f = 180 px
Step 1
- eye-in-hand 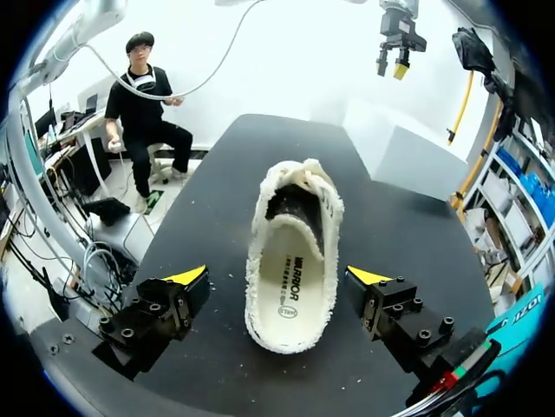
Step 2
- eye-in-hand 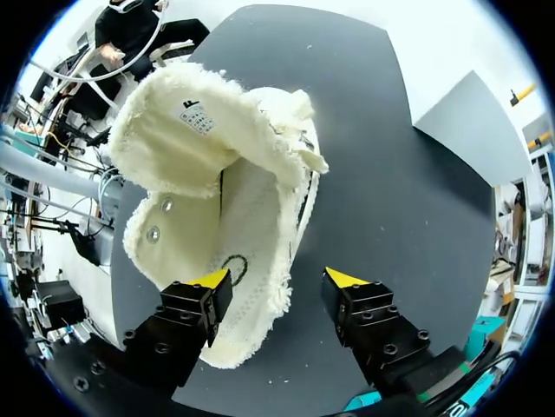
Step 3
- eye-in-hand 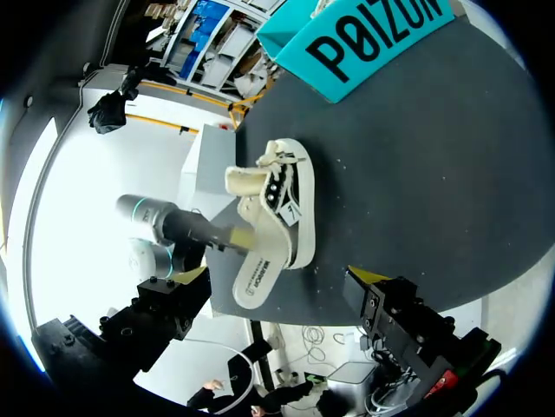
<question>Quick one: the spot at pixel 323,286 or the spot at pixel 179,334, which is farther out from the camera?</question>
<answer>the spot at pixel 323,286</answer>
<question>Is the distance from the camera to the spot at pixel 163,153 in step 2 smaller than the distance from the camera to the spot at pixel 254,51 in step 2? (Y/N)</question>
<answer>Y</answer>
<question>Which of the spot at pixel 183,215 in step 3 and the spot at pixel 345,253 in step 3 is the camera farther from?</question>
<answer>the spot at pixel 183,215 in step 3</answer>
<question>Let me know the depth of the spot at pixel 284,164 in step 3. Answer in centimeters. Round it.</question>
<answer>32 centimetres</answer>
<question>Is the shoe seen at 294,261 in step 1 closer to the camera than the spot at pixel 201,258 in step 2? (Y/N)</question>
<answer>N</answer>
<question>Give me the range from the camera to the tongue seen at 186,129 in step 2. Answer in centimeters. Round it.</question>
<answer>8 centimetres</answer>
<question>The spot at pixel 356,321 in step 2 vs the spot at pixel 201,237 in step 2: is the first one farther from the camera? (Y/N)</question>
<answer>N</answer>
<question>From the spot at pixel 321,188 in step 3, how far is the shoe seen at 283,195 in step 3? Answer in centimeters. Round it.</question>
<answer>7 centimetres</answer>
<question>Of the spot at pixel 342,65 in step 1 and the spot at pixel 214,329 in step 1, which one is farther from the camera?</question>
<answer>the spot at pixel 342,65 in step 1</answer>
